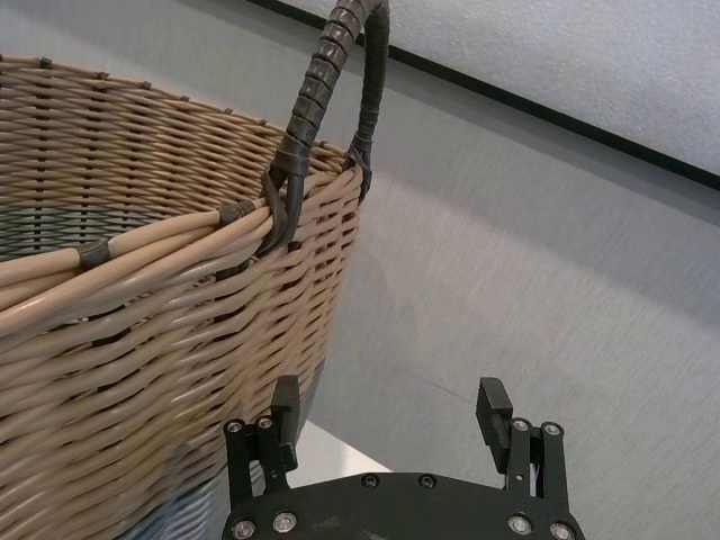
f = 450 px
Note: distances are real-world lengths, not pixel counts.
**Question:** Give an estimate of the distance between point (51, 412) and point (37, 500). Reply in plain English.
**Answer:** It's about 0.032 m.

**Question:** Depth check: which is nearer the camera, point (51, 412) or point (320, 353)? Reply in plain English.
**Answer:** It's point (51, 412).

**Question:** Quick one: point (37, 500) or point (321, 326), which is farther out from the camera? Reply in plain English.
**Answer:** Point (321, 326) sits farther back.

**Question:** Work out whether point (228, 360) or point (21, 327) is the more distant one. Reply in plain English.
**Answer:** The more distant is point (228, 360).

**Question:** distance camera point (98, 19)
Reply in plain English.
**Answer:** 0.559 m from the camera.

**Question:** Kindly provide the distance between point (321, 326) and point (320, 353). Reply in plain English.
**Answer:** Close to 0.032 m.

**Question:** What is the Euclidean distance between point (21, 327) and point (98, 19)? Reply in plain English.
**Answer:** I get 0.626 m.

